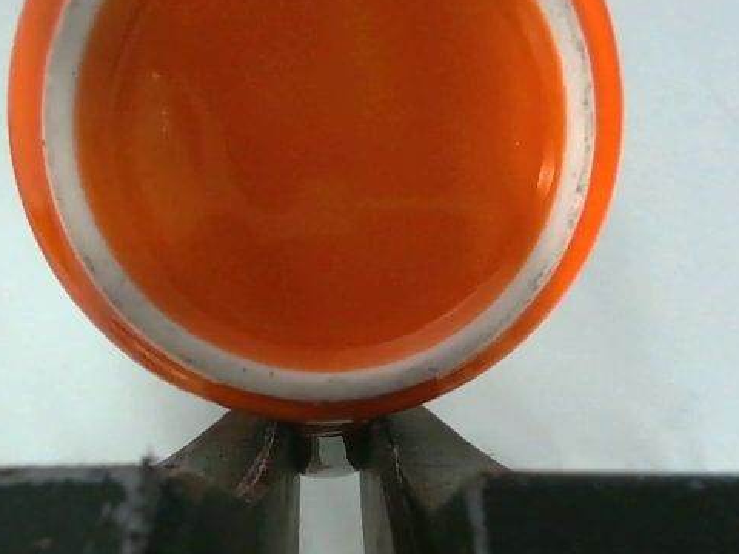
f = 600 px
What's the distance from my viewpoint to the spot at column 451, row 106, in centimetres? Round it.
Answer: 9 centimetres.
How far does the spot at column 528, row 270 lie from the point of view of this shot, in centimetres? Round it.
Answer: Around 9 centimetres.
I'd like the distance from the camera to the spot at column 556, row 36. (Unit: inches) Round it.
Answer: Close to 3 inches.
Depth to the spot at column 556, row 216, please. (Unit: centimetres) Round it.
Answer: 9 centimetres or so.
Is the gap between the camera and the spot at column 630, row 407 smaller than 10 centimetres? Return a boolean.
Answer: False
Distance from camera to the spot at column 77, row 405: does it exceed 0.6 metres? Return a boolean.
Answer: False
